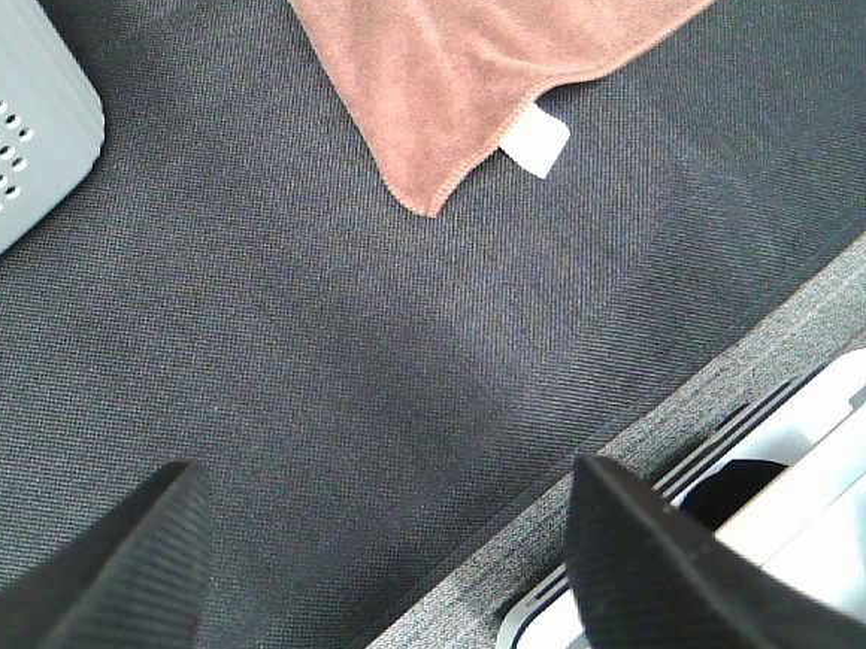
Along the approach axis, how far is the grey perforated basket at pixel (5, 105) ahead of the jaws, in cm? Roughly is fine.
Looks like 19 cm.
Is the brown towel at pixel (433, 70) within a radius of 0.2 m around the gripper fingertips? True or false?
false
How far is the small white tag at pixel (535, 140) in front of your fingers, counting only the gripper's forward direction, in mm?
About 248 mm along the axis.
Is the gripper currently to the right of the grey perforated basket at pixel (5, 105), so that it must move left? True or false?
true
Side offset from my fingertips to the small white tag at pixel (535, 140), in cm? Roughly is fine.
Roughly 7 cm to the right.
